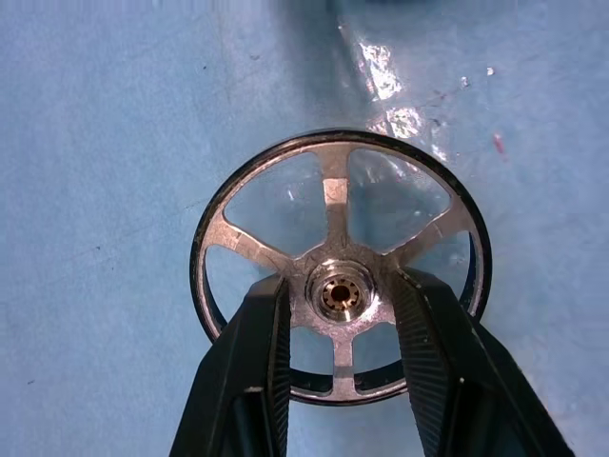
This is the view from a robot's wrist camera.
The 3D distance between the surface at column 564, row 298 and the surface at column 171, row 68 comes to 20.5 centimetres.
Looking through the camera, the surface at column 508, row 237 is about 14.8 centimetres away.
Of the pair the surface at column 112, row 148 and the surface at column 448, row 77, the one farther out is the surface at column 112, row 148.
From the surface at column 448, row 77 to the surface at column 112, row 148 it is 17.2 centimetres.
